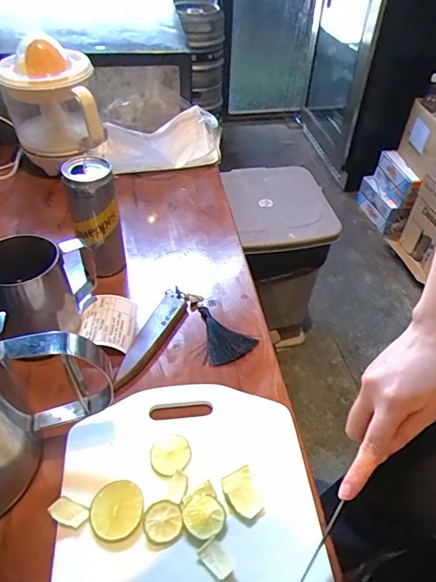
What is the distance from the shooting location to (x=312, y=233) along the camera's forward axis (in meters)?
1.10

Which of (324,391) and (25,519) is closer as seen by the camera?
(25,519)

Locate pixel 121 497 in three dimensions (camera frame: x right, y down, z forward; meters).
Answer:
(-0.082, 0.175, 0.381)

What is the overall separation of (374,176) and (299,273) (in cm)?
106.5

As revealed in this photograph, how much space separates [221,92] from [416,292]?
1.54m

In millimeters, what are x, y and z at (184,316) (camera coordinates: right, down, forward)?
(-40, 31, 541)

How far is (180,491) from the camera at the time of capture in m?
0.39

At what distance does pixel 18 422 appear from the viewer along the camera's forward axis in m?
0.38

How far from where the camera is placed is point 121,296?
550 mm

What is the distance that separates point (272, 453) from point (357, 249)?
162.9cm

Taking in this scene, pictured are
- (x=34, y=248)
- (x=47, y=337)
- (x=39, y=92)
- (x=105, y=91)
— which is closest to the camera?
(x=47, y=337)

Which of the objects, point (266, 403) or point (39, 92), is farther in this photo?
point (39, 92)

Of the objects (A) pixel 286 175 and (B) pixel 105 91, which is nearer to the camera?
(B) pixel 105 91

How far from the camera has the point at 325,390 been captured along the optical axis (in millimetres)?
1340

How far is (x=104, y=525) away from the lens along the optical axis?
1.199ft

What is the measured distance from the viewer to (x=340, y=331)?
152.3cm

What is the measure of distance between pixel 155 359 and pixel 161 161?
39.2cm

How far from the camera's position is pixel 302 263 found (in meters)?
1.15

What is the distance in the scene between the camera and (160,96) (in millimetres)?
834

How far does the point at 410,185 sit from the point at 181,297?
1498 mm

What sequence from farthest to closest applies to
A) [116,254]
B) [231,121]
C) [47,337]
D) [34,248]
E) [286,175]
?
[231,121]
[286,175]
[116,254]
[34,248]
[47,337]

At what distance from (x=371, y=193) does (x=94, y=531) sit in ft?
6.39

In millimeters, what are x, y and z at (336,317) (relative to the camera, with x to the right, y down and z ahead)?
(411, 92, 1565)
